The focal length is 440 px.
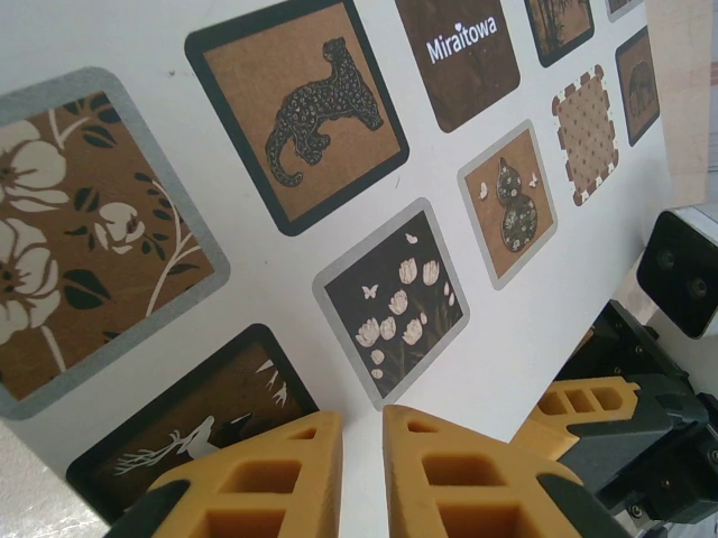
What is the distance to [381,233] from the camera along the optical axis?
0.322ft

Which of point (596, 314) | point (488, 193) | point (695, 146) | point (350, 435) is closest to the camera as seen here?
point (350, 435)

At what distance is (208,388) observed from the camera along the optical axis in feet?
0.252

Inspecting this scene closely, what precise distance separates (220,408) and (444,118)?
83mm

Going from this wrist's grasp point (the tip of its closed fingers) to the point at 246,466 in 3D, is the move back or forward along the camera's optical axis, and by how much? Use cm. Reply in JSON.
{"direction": "back", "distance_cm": 2.3}

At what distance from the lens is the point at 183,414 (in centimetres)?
7.5

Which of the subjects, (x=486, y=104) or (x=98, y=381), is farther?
(x=486, y=104)

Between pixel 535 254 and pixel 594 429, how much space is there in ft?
0.233

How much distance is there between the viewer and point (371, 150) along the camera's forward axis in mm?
95

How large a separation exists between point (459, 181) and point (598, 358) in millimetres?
144

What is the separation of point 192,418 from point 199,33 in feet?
0.214

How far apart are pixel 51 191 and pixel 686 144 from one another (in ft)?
1.854

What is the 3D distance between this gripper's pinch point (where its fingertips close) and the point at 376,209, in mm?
47

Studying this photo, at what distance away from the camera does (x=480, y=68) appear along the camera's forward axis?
0.115 m

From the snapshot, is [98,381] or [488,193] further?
[488,193]

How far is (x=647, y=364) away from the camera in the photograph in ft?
0.619

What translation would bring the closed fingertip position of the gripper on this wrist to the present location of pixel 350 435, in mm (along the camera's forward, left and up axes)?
(4, 2, -4)

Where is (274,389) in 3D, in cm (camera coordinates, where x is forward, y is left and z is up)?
(8.5, 1.6, -2.4)

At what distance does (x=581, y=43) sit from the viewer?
0.146 meters

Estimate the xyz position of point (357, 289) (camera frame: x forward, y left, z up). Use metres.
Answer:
(0.095, -0.001, -0.005)

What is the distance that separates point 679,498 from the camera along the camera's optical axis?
16.9cm

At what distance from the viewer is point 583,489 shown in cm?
5.9

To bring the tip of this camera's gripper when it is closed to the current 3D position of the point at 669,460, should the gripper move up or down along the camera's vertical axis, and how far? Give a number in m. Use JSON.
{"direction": "down", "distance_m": 0.044}

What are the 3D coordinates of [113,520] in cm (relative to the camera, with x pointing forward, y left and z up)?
(7.0, 3.9, -4.1)

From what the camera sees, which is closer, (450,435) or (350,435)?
(450,435)

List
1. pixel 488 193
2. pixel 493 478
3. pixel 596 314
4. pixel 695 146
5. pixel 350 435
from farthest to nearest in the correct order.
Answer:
pixel 695 146 > pixel 596 314 > pixel 488 193 > pixel 350 435 > pixel 493 478

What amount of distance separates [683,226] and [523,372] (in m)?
0.096
